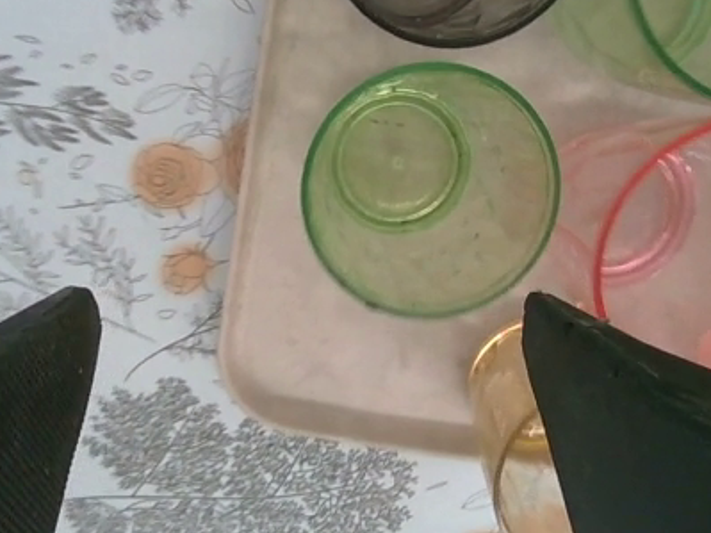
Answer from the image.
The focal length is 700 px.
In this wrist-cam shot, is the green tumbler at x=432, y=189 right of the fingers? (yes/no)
yes
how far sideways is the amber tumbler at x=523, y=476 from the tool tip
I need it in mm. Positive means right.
+68
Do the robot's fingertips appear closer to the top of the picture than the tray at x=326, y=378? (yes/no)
yes
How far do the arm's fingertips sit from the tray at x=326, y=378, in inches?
6.0
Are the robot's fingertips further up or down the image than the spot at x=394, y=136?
down
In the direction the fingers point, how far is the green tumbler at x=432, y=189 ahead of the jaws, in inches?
4.1
